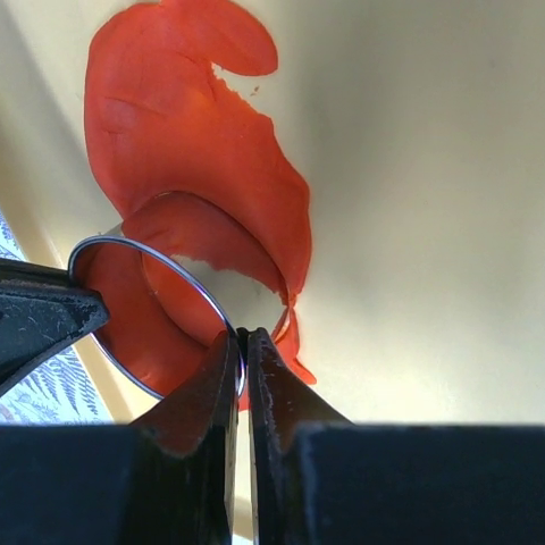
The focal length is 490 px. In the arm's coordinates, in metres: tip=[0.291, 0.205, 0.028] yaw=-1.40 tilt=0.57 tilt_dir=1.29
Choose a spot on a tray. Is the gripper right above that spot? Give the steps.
Tray: pixel (477, 118)
Spot straight below the gripper: (271, 305)
Offset right in the picture ~ 0.046 m
Offset up in the picture ~ 0.067 m
Picture right, in the arm's axes = (cos(yaw), sin(yaw)) = (cos(-1.40), sin(-1.40)) = (0.170, -0.985)
Picture up, in the arm's axes = (-sin(yaw), cos(yaw)) = (0.985, 0.170)
Move = offset right * picture right + offset up * picture up = 0.046 * (0.170, -0.985) + 0.067 * (0.985, 0.170) = (0.074, -0.034) m
Target = tip + move = (0.291, 0.205) + (0.074, -0.034) = (0.365, 0.171) m
Length of the move = sqrt(0.074**2 + (-0.034)**2) = 0.081 m
Lined up (within 0.02 m)? 0.081 >= 0.02, so no
